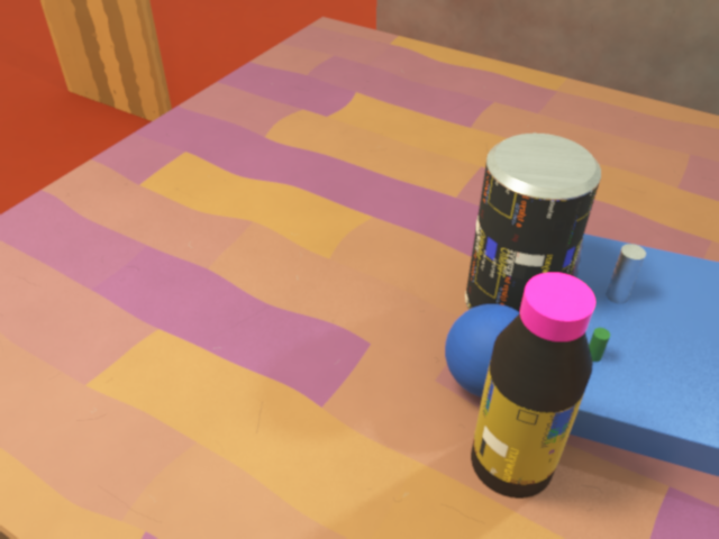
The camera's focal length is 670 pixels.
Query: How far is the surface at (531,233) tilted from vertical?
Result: 0 degrees
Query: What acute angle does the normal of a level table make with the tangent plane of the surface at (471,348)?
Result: 40 degrees
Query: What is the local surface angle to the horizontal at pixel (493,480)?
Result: 90 degrees
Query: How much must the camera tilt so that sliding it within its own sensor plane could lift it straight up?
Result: 43 degrees
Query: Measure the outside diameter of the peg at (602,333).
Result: 1.0cm
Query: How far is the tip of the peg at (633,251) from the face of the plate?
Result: 3.9cm
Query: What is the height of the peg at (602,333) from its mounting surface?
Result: 2.1cm
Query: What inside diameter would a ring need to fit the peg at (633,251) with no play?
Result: 1.5cm
